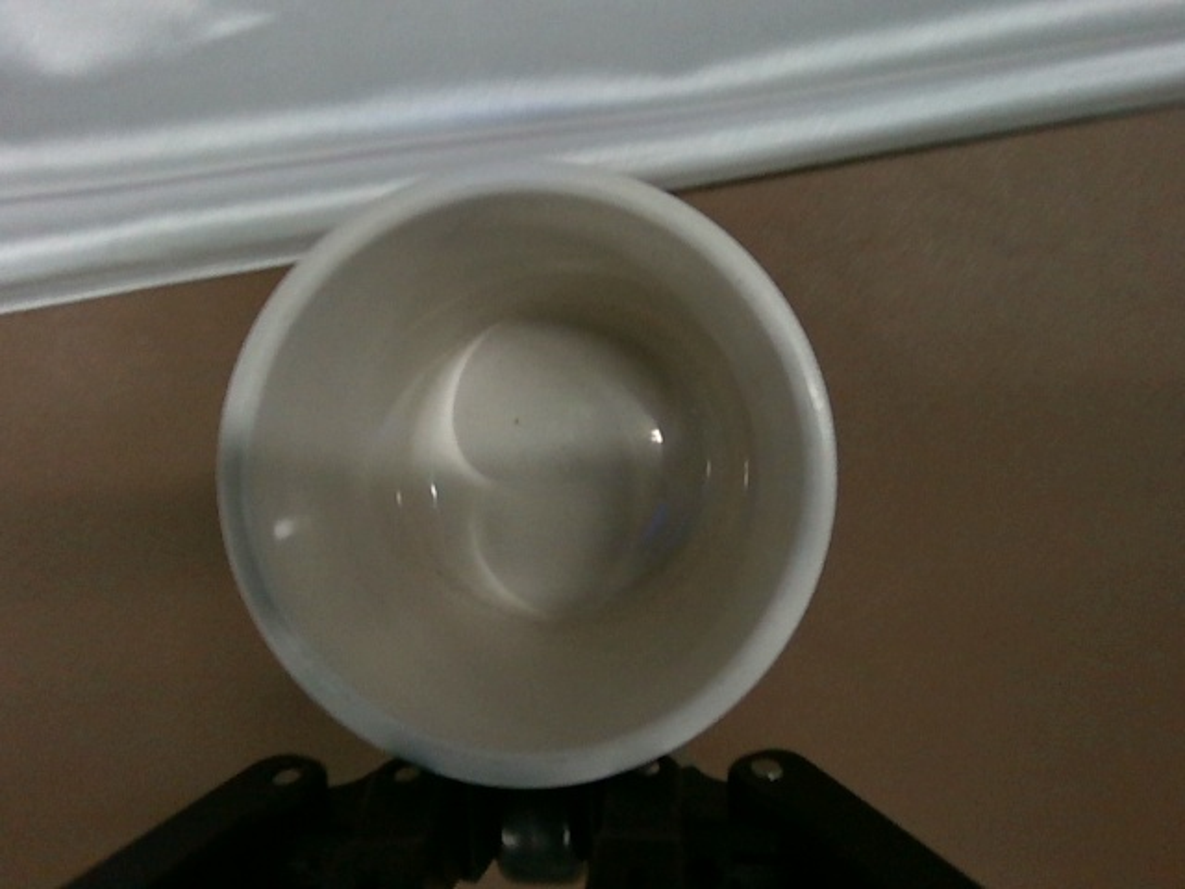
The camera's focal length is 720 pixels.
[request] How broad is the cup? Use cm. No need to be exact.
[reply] 12 cm.
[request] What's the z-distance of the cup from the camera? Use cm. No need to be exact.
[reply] 18 cm.
